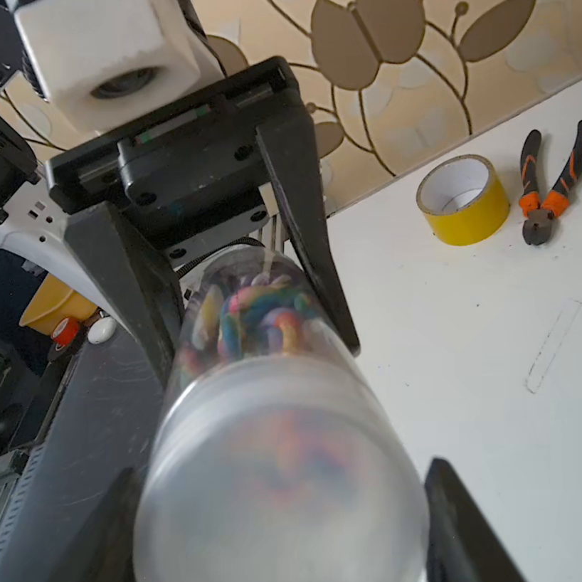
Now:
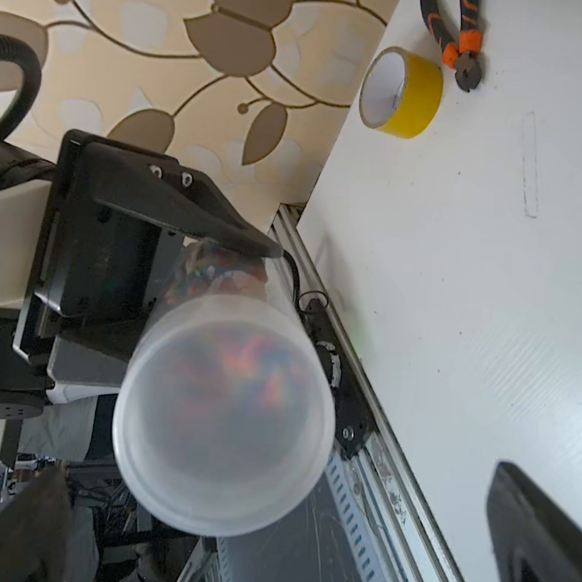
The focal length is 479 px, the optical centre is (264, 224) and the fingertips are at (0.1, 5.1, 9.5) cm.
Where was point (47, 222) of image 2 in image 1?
[189, 101]
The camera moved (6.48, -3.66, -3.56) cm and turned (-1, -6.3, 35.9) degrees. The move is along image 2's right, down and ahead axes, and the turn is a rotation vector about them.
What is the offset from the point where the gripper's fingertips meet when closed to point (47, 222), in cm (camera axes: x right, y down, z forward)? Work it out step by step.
Same point in image 1: (189, 101)
Lens distortion: small
Corrected for the turn = (189, 101) rotated by (1, 6.3, -35.9) degrees = (180, 146)
Shift in x = 180 - 47 = 133 px
Pixels from centre = 180 - 264 = -84 px
Depth = (focal length * move right - pixels from centre * move ahead) / shift = (479 * 6.48 - (-84) * (-3.56)) / 133 = (3103.92 - 299.04) / 133 = 2804.88 / 133 = 21.1 cm
Right of the camera = (x - centre x) * depth / focal length = (47 - 264) * 21.1 / 479 = -9.6 cm
Down from the camera = (y - centre y) * depth / focal length = (222 - 224) * 21.1 / 479 = -0.1 cm
From the fingertips = (right, down, depth) - fingertips = (-9.6, -0.1, 21.1) - (0.1, 5.1, 9.5) = (-9.7, -5.2, 11.6) cm
Between the fingers? no
